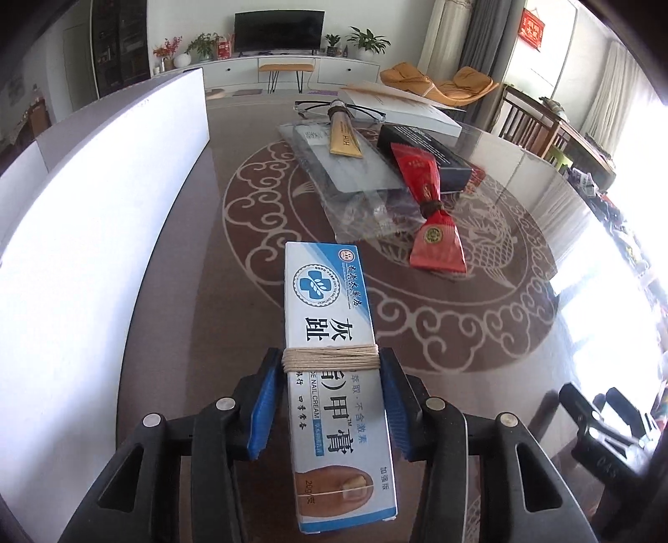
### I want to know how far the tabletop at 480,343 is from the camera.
~14.6 cm

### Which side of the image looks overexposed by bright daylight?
The right side

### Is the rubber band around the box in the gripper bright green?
No, the band around the box is beige.

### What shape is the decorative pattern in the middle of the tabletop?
Round, like a medallion

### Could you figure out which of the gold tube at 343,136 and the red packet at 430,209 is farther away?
The gold tube

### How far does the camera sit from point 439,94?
~134.1 cm

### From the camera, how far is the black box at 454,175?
~21.5 cm

